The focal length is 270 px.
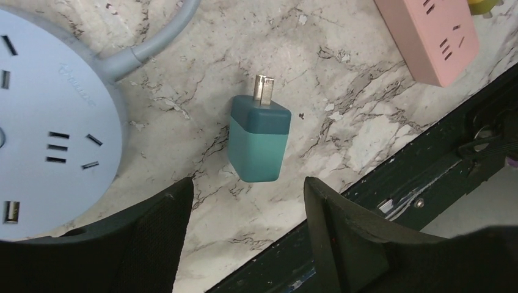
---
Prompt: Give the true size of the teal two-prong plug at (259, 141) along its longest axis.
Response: 0.062 metres

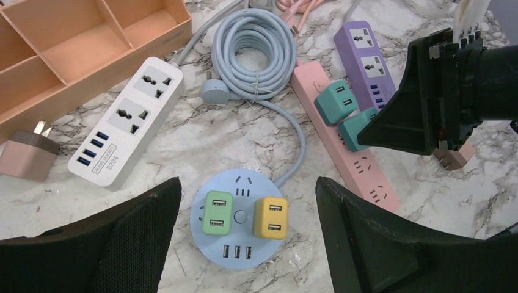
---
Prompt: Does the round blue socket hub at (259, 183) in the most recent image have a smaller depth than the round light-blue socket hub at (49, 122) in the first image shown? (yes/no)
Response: No

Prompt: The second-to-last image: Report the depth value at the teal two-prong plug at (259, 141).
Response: 0.149 metres

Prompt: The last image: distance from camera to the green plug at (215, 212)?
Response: 0.241 metres

